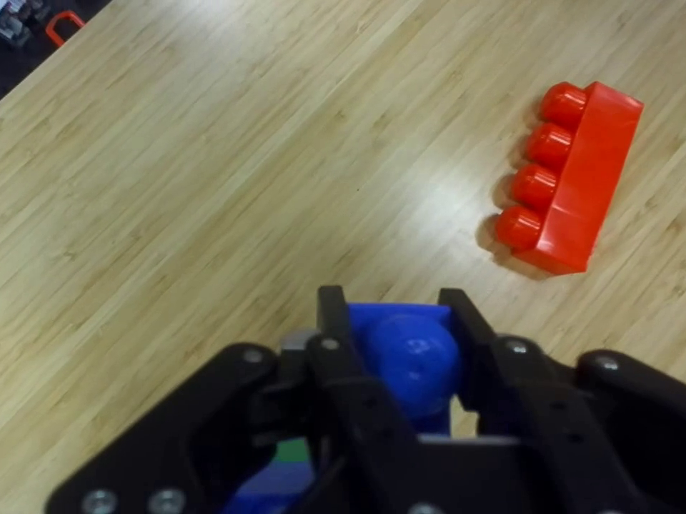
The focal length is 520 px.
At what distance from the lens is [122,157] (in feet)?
1.099

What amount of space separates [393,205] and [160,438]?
0.292 m

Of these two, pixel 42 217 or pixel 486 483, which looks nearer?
pixel 486 483

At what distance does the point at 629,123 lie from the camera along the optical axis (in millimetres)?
365

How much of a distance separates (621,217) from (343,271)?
206 mm

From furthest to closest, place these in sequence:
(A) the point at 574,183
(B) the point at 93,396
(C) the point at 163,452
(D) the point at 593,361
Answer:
(A) the point at 574,183
(B) the point at 93,396
(D) the point at 593,361
(C) the point at 163,452

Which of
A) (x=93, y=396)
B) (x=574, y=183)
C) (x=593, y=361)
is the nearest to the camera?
(x=593, y=361)

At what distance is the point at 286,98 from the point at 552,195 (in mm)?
188

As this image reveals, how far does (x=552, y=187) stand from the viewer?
0.355 meters

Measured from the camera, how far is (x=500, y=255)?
14.74 inches

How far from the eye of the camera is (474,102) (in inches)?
15.12

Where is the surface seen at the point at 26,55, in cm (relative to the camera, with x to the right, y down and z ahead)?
(-24.6, -15.7, 39.0)

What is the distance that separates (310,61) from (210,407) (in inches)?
12.41

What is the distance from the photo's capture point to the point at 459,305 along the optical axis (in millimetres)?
157

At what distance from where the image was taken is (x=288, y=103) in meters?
0.360

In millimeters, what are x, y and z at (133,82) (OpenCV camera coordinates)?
(-140, -117, 341)

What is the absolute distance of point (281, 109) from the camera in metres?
0.358

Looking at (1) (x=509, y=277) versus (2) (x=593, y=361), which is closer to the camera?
(2) (x=593, y=361)

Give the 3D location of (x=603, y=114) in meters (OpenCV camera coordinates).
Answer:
(0.172, -0.095, 0.362)

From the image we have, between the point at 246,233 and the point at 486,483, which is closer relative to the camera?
the point at 486,483

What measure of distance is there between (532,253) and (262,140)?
0.638 feet

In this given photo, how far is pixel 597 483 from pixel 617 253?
13.80 inches

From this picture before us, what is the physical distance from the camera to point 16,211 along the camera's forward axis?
31.9 cm
